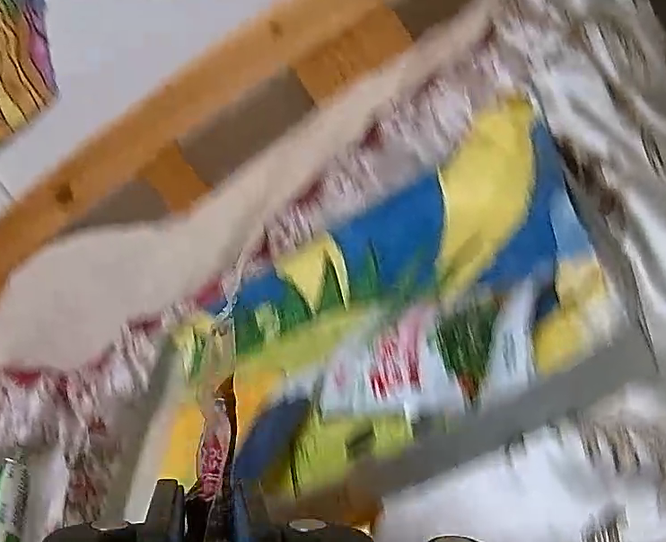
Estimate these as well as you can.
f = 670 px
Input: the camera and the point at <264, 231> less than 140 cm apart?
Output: Yes
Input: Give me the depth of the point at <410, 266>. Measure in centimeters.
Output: 47.3
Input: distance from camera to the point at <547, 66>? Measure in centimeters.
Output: 46.3
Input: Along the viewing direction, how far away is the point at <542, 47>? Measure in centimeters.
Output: 48.5
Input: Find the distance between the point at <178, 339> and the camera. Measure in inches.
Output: 22.8
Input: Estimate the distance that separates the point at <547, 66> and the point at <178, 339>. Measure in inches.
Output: 15.1
